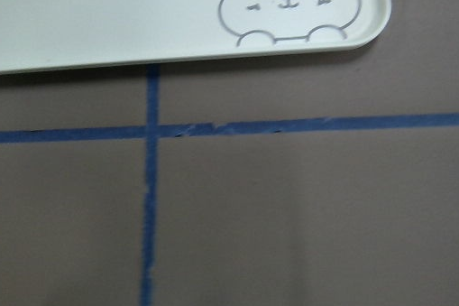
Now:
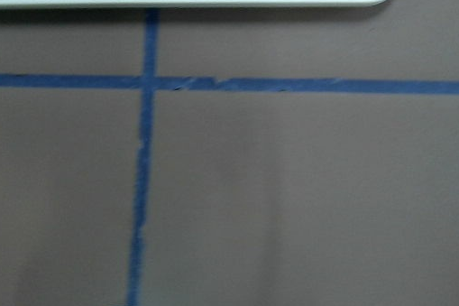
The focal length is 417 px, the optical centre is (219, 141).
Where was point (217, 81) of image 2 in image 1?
[216, 126]
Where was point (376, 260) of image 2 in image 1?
[378, 291]
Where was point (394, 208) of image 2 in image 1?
[392, 238]
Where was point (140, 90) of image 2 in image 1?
[144, 139]
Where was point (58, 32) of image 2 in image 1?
[68, 91]
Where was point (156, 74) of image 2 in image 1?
[159, 123]
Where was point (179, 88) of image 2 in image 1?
[181, 135]
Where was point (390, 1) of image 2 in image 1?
[373, 43]
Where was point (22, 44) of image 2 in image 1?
[36, 103]
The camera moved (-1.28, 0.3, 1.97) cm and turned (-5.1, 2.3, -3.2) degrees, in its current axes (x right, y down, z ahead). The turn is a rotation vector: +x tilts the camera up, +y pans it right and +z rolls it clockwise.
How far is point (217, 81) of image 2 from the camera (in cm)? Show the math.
Match in image 1: (216, 126)
Lens distortion: small
Corrected for the turn = (216, 126) rotated by (5.1, -2.3, 3.2) degrees = (201, 88)
Parallax in x = 201 - 217 = -16 px
Pixels from centre = 201 - 219 = -18 px
Depth = (focal length * move right - pixels from centre * move ahead) / parallax = (417 * (-1.28) - (-18) * 1.97) / (-16) = (-533.76 - (-35.46)) / (-16) = -498.3 / (-16) = 31.1 cm
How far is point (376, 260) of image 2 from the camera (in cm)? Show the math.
Match in image 1: (378, 291)
Lens distortion: small
Corrected for the turn = (378, 291) rotated by (5.1, -2.3, 3.2) degrees = (348, 256)
Parallax in x = 348 - 376 = -28 px
Pixels from centre = 348 - 219 = 129 px
Depth = (focal length * move right - pixels from centre * move ahead) / parallax = (417 * (-1.28) - 129 * 1.97) / (-28) = (-533.76 - 254.13) / (-28) = -787.89 / (-28) = 28.1 cm
